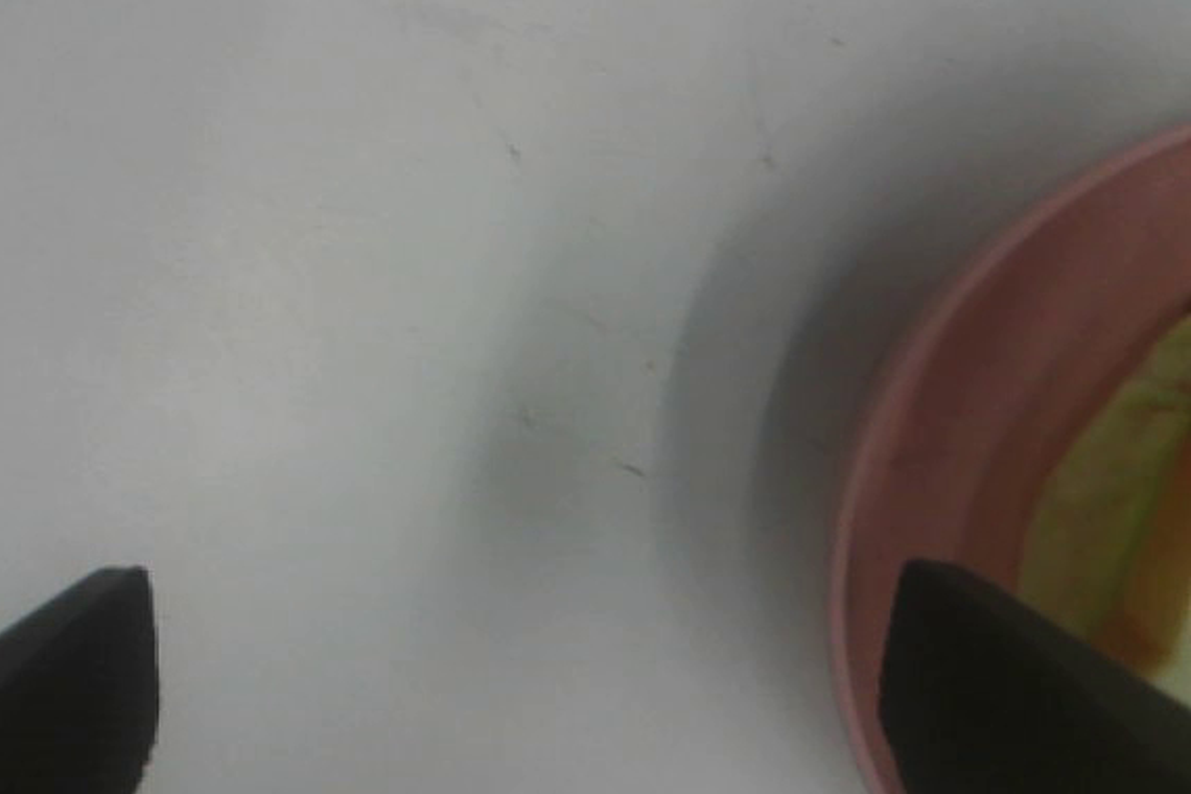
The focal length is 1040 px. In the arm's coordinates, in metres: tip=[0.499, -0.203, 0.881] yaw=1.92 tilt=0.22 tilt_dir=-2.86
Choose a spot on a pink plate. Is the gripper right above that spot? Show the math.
Pink plate: pixel (1035, 331)
Spot straight below the gripper: (501, 418)
Gap right in the image ≈ 0.122 m
Gap up in the image ≈ 0.023 m
Image right, in the arm's axes = (cos(yaw), sin(yaw)) = (cos(1.92), sin(1.92)) = (-0.342, 0.940)
Image up, in the arm's axes = (-sin(yaw), cos(yaw)) = (-0.940, -0.342)
Move = gap right × image right + gap up × image up = 0.122 × (-0.342, 0.940) + 0.023 × (-0.940, -0.342) = (-0.063, 0.107) m
Target = tip + move = (0.499, -0.203) + (-0.063, 0.107) = (0.436, -0.096) m
Distance to move = √((-0.063)² + 0.107²) = 0.124 m
Lined up (within 0.02 m)? 0.124 ≥ 0.02, so no
